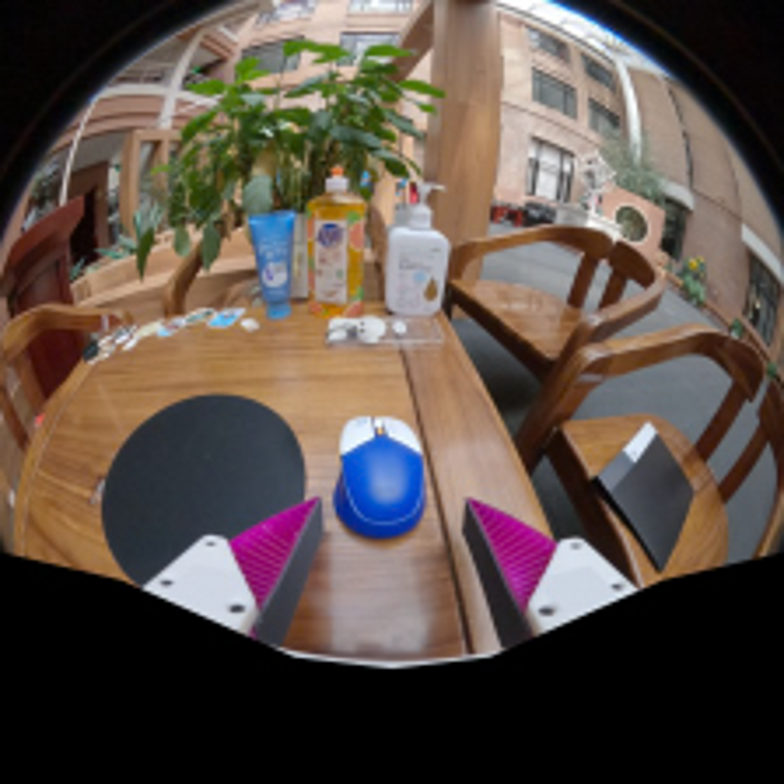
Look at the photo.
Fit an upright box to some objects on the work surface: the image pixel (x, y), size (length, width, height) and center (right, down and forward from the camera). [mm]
1. blue and white computer mouse: [379, 491]; [88, 60, 39]; [-8, 59, 212] mm

